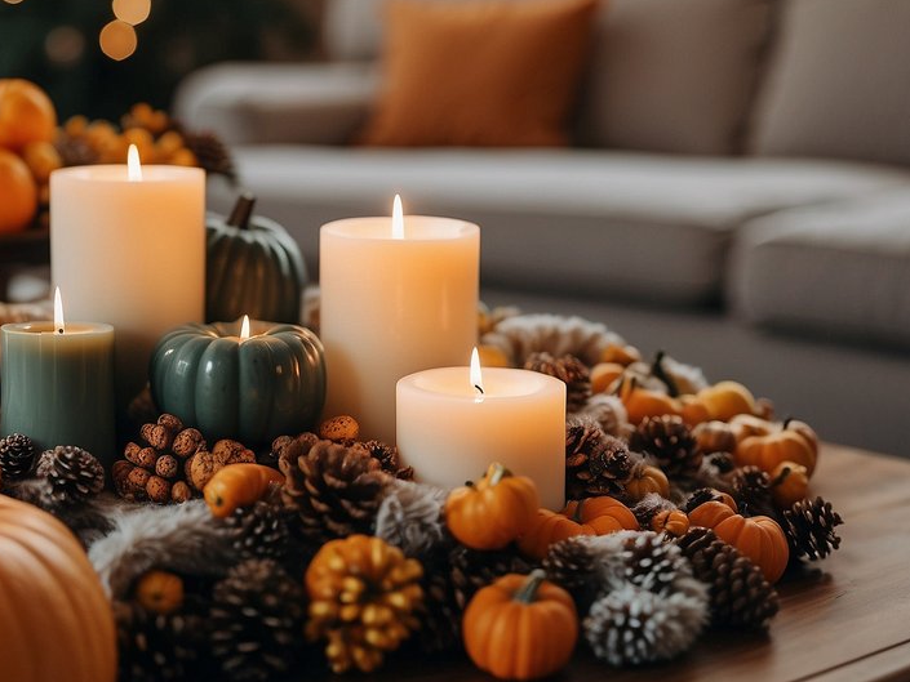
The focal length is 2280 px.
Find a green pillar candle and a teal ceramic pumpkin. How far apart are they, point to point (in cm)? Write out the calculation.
Green pillar candle: pixel (61, 386), depth: about 128.8 cm
Teal ceramic pumpkin: pixel (240, 379), depth: about 127.1 cm
Gap across the image: about 10.2 cm
Depth gap = 128.8 - 127.1 = 1.7 cm
Distance = sqrt(gap across the image^2 + depth gap^2) = sqrt(10.2^2 + 1.7^2) = 10.3 cm
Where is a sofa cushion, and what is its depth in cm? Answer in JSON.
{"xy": [560, 209], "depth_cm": 254.1}
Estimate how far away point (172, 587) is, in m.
1.173
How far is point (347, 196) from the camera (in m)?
2.715
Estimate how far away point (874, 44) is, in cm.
276.1
